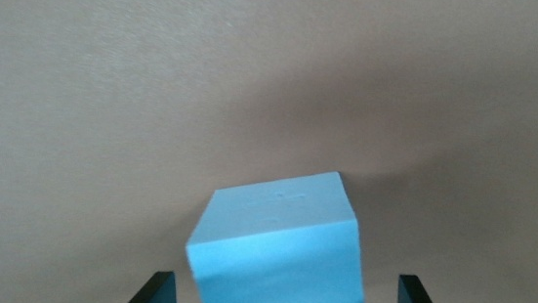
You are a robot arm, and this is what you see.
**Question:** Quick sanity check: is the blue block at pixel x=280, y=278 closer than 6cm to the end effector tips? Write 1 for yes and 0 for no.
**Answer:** 1

